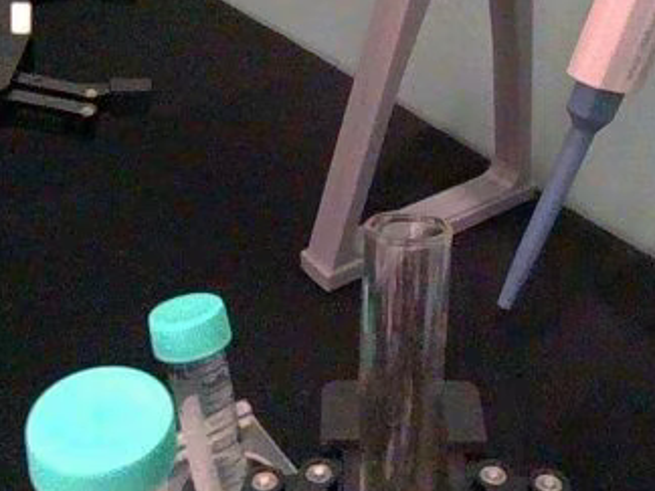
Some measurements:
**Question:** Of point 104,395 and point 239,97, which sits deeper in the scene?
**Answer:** point 239,97

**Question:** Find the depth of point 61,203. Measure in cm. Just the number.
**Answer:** 48.3

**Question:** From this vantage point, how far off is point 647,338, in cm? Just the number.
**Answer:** 40.6

